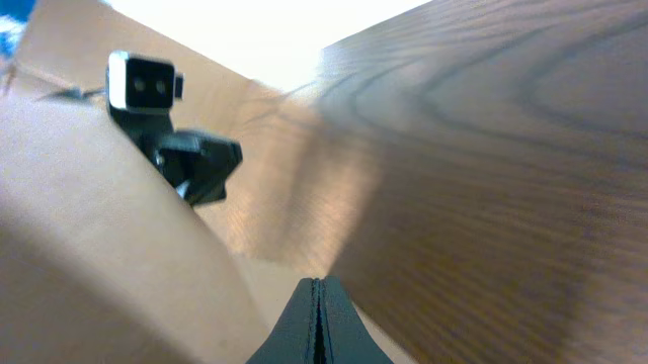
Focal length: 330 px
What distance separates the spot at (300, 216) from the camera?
Estimated at 38.5 centimetres.
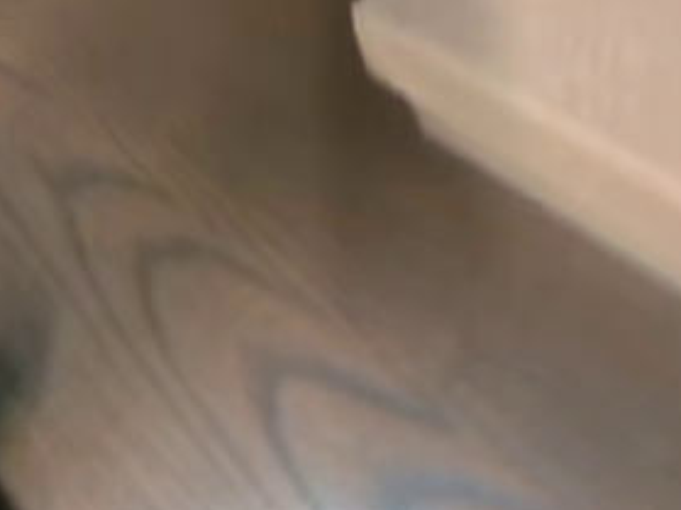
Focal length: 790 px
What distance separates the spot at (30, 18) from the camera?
Estimated at 58.9 centimetres.
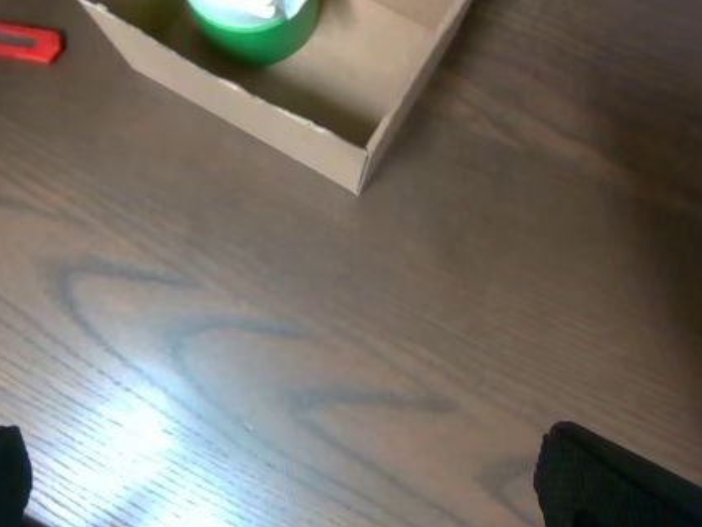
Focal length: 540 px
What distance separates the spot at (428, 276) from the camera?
Estimated at 37.6 centimetres.
